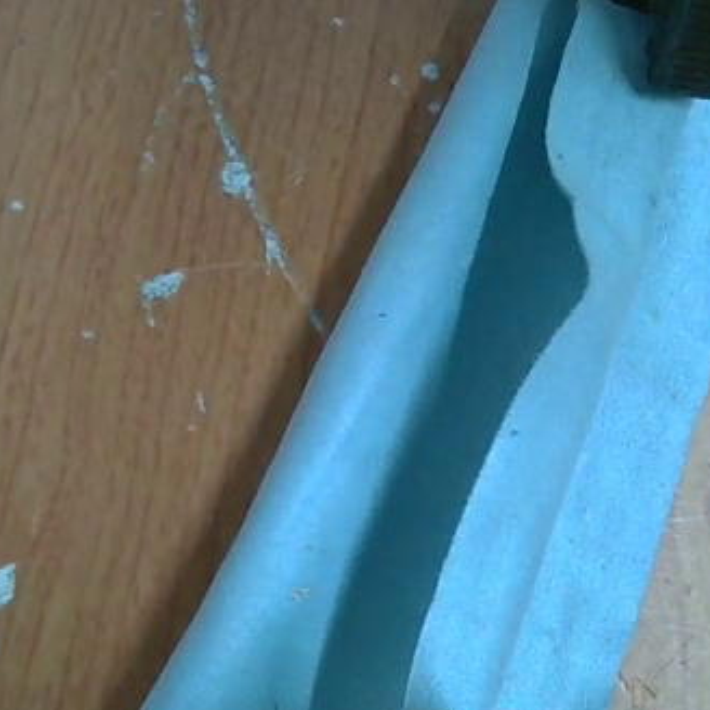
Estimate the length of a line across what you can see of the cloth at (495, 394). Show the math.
Real span ≈ 5.9 cm
Opposite edges: (340, 317), (679, 486)
Span in pixels = √((679 − 340)² + (486 − 317)²) = 379 px
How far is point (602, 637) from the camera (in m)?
0.13
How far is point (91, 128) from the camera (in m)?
0.13
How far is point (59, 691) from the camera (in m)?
0.11
